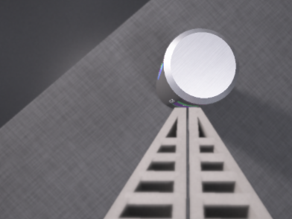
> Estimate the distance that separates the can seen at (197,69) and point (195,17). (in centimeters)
I'd say 16.2 cm.
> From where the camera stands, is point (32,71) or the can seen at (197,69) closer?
the can seen at (197,69)
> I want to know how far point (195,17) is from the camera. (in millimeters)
316 mm or so.
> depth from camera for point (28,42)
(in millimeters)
Looks like 1126 mm.
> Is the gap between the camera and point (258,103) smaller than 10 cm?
No.
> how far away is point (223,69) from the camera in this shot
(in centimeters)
Depth: 18.0 cm.
